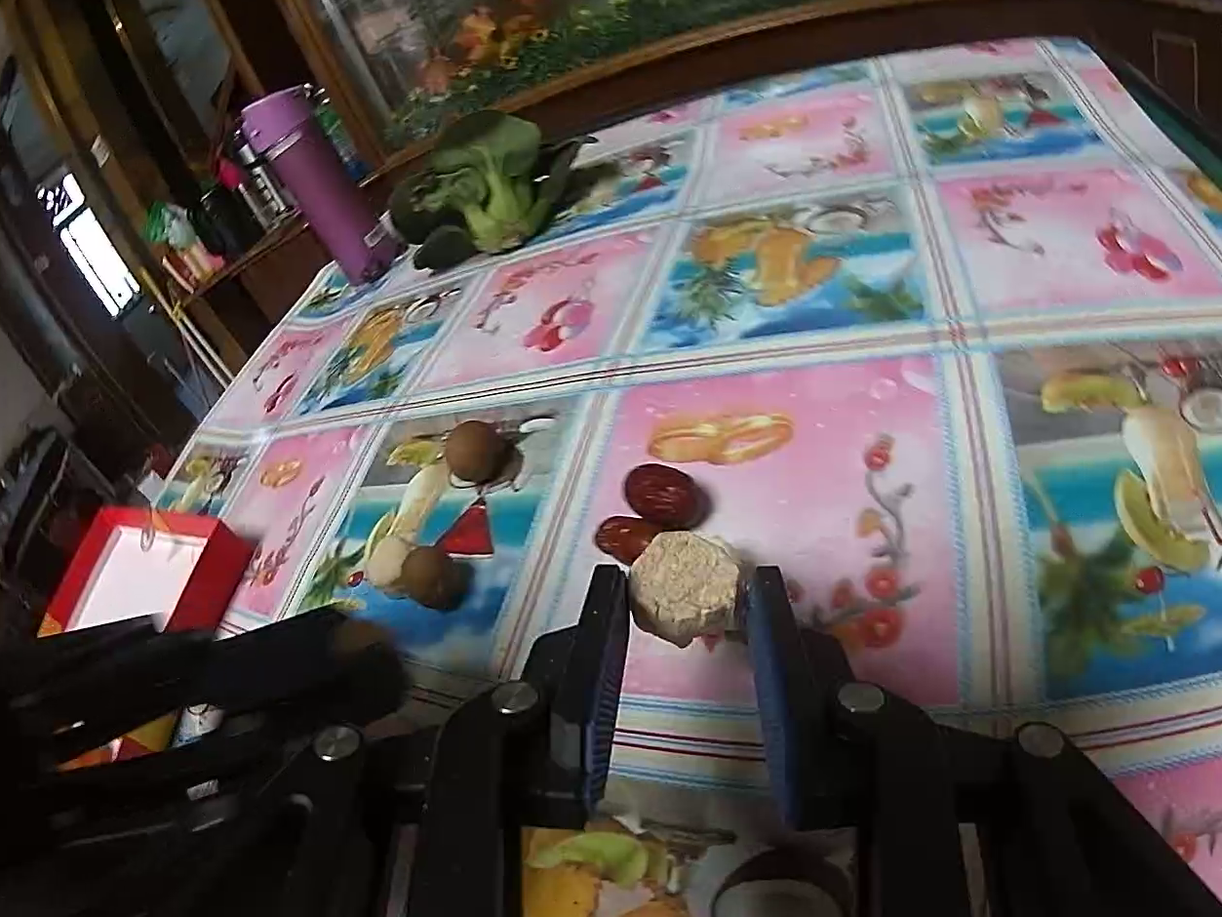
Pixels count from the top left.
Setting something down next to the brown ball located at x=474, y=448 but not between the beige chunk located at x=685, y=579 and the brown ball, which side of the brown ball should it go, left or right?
left
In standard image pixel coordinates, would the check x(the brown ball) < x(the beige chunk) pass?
yes
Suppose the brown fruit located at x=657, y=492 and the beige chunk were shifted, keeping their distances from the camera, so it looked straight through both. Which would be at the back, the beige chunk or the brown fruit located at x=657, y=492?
the brown fruit
